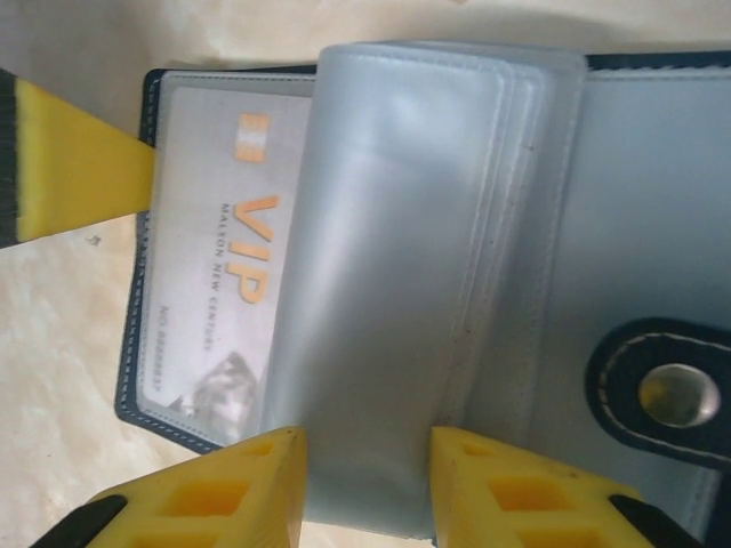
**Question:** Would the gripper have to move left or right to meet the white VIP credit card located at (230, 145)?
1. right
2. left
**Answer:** 2.

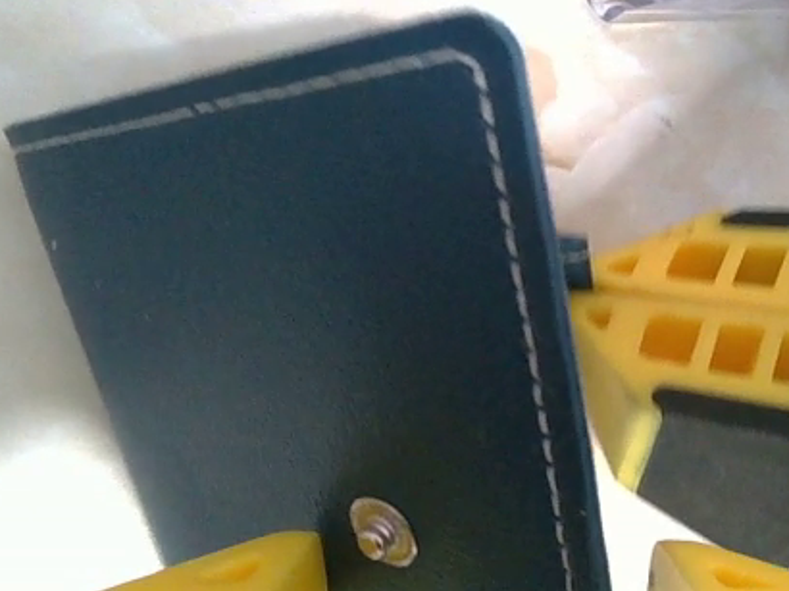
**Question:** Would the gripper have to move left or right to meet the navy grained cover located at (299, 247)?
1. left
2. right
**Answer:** 1.

